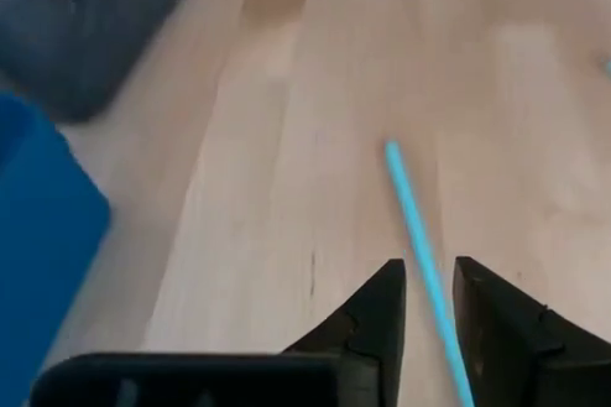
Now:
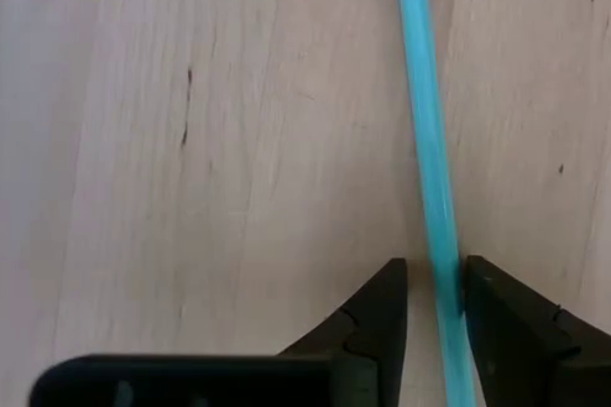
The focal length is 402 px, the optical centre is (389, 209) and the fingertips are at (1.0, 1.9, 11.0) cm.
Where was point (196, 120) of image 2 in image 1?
[318, 282]
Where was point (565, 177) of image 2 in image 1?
[522, 278]
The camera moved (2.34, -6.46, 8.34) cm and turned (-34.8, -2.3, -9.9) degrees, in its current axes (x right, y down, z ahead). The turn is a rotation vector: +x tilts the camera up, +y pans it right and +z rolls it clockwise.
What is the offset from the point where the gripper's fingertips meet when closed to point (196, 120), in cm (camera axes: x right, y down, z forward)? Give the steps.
Same point in image 1: (318, 282)
Lens distortion: small
With the camera's turn undone = (318, 282) rotated by (34.8, 2.3, 9.9) degrees = (340, 14)
Disparity in x = 340 - 196 = 144 px
Pixels from centre = 340 - 389 = -49 px
Depth = (focal length * move right - pixels from centre * move ahead) / disparity = (402 * 2.34 - (-49) * 8.34) / 144 = (940.68 - (-408.66)) / 144 = 1349.34 / 144 = 9.4 cm
Right of the camera = (x - centre x) * depth / focal length = (196 - 389) * 9.4 / 402 = -4.5 cm
Down from the camera = (y - centre y) * depth / focal length = (120 - 209) * 9.4 / 402 = -2.1 cm
From the fingertips = (right, down, depth) - fingertips = (-4.5, -2.1, 9.4) - (1.0, 1.9, 11.0) = (-5.5, -4.0, -1.6) cm
If I closed now, would that point be between the fingertips? no
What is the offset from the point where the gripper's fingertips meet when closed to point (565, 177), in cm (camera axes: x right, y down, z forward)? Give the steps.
Same point in image 1: (522, 278)
Lens distortion: small
With the camera's turn undone = (522, 278) rotated by (34.8, 2.3, 9.9) degrees = (558, 49)
Disparity in y = 49 - 177 = -128 px
Pixels from centre = 49 - 209 = -160 px
Depth = (focal length * move down - pixels from centre * move ahead) / disparity = (402 * (-6.46) - (-160) * 8.34) / (-128) = (-2596.92 - (-1334.4)) / (-128) = -1262.52 / (-128) = 9.9 cm
Right of the camera = (x - centre x) * depth / focal length = (565 - 389) * 9.9 / 402 = 4.3 cm
Down from the camera = (y - centre y) * depth / focal length = (177 - 209) * 9.9 / 402 = -0.8 cm
From the fingertips = (right, down, depth) - fingertips = (4.3, -0.8, 9.9) - (1.0, 1.9, 11.0) = (3.3, -2.7, -1.1) cm
If I closed now, would that point be between the fingertips? no
